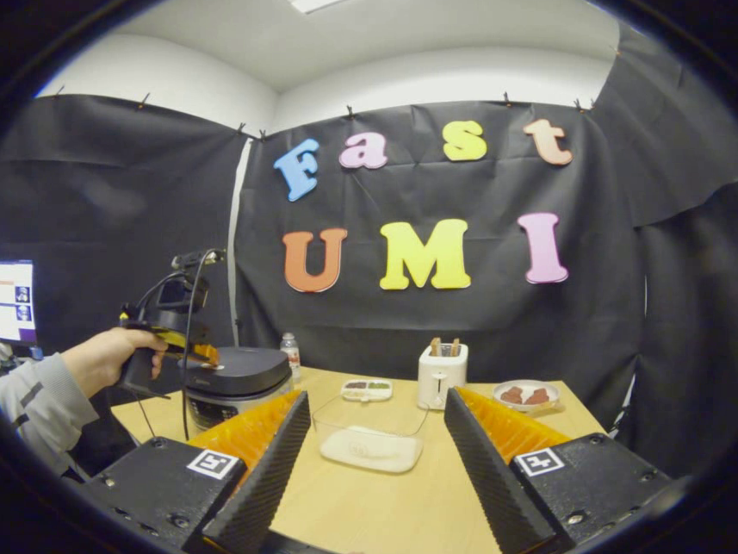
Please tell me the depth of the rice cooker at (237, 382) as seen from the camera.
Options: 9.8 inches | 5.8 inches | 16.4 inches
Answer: 16.4 inches
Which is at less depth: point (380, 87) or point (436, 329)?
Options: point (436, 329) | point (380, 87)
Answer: point (436, 329)
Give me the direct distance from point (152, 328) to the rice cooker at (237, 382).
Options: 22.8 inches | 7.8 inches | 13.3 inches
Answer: 7.8 inches
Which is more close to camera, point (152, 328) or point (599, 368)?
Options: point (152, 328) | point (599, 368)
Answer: point (152, 328)
